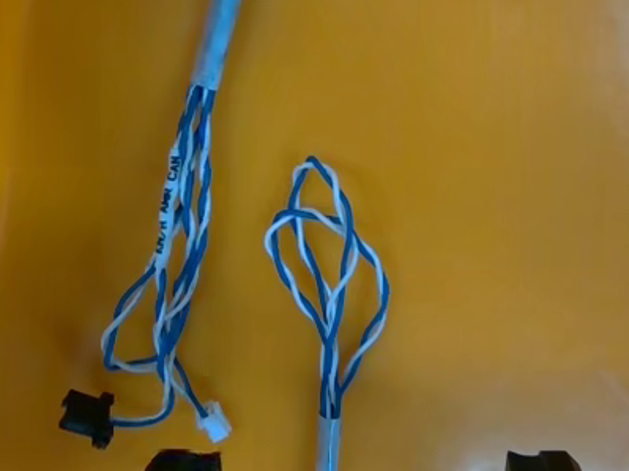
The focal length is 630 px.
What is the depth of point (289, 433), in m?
0.144
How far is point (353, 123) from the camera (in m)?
0.125
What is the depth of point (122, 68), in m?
0.121
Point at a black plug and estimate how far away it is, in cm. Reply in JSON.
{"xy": [89, 415], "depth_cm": 13.1}
